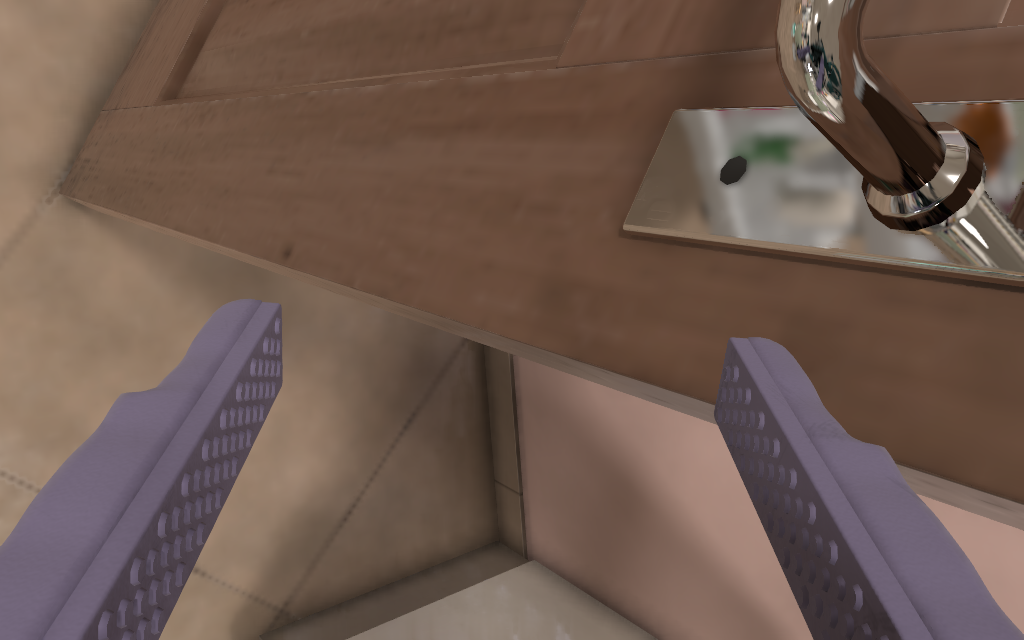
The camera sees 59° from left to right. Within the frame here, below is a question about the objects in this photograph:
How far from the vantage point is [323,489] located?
127.2cm

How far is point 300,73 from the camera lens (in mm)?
600

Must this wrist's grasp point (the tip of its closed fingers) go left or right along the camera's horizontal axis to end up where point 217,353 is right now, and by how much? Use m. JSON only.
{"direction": "left", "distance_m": 0.044}

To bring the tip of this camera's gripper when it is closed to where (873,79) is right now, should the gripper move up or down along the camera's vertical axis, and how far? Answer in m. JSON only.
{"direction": "up", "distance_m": 0.053}

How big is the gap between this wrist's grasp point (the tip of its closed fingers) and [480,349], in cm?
121.9

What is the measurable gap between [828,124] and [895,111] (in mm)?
13

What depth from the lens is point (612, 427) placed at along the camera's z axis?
117.4 centimetres

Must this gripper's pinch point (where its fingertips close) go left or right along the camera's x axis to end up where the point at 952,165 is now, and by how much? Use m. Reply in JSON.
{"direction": "right", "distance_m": 0.094}

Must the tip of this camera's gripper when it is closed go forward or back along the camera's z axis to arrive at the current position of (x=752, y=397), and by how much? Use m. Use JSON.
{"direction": "back", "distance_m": 0.018}

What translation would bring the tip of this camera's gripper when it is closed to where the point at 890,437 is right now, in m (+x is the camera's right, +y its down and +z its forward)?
(0.080, 0.017, 0.021)

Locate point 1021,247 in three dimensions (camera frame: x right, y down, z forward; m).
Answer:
(0.101, -0.014, 0.179)

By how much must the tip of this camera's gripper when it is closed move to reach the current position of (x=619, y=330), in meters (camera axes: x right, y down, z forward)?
(0.033, -0.004, 0.093)

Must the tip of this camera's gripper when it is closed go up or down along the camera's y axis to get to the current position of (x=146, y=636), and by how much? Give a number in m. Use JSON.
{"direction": "down", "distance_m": 0.028}

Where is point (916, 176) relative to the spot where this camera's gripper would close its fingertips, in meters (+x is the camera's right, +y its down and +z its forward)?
(0.086, -0.038, 0.022)

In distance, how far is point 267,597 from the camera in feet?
4.103

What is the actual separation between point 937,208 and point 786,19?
0.055 meters

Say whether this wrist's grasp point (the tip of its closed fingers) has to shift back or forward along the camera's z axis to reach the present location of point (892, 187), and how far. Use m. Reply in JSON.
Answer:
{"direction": "forward", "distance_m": 0.025}

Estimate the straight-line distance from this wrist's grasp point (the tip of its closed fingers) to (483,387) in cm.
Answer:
123.7

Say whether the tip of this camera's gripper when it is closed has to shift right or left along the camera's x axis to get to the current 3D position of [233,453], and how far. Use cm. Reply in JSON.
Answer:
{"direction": "left", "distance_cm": 4.0}
